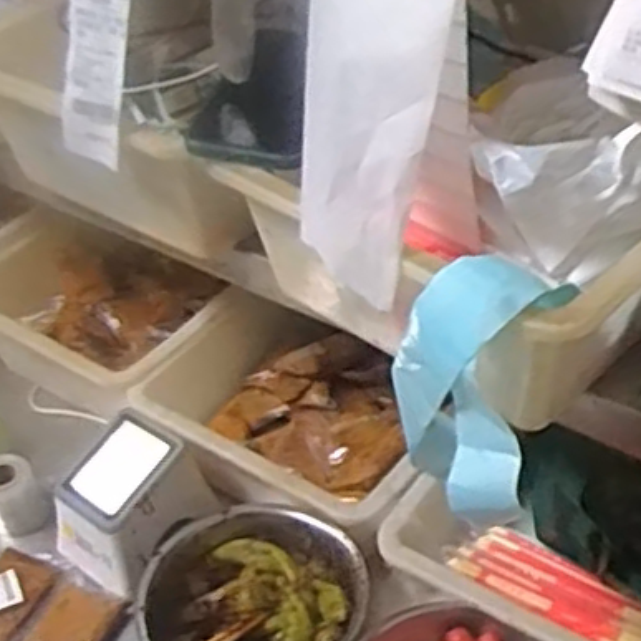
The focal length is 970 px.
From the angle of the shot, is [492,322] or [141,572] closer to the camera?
[492,322]

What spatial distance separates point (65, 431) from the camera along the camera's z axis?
1008mm

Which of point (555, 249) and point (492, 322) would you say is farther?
point (555, 249)

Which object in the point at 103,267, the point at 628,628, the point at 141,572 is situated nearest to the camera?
the point at 628,628

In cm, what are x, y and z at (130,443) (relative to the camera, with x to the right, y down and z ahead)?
(-17.1, 11.0, 86.9)

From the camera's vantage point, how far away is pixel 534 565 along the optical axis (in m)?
0.788

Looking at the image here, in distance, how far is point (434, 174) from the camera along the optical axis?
55.7 centimetres

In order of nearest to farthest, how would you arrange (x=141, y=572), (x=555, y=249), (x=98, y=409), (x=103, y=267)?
(x=555, y=249) < (x=141, y=572) < (x=98, y=409) < (x=103, y=267)

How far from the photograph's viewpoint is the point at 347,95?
0.508 meters

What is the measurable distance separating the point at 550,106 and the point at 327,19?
137 millimetres

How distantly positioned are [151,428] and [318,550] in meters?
0.184

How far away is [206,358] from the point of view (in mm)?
951

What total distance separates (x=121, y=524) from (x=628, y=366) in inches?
17.86

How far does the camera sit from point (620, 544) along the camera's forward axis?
77.4cm

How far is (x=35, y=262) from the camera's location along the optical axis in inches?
43.65

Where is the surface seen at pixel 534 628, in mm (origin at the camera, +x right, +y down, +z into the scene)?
(155, 223, 688)

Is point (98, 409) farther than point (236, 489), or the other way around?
point (98, 409)

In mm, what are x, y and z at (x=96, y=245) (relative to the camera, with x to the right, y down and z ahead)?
(-261, -86, 1152)

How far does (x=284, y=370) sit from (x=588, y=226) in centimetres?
45.8

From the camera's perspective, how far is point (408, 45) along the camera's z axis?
483 mm

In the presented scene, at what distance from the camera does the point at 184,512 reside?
2.751 feet

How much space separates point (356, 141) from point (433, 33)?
67mm

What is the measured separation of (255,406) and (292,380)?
0.054 m
